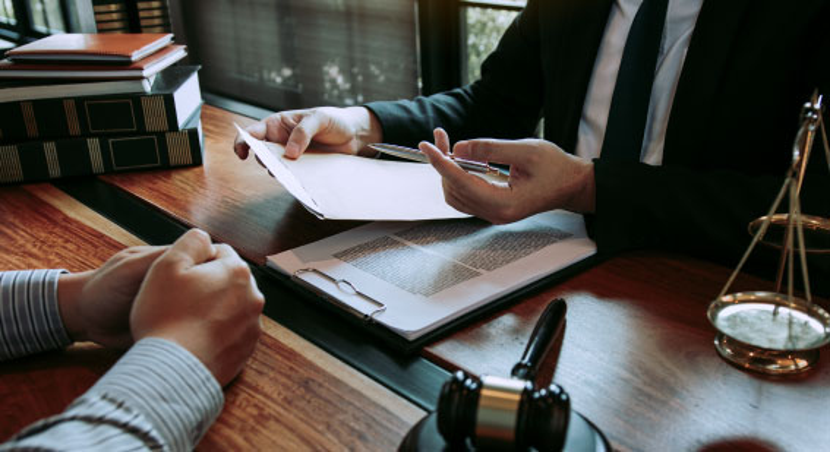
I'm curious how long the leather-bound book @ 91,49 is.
Roughly 203 millimeters.
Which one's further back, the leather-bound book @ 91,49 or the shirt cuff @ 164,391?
My answer is the leather-bound book.
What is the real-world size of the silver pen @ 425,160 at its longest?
Somewhere around 151 millimeters.
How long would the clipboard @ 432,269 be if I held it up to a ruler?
Around 293 millimeters long.
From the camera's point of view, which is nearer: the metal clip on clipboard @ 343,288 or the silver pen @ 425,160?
That would be the metal clip on clipboard.
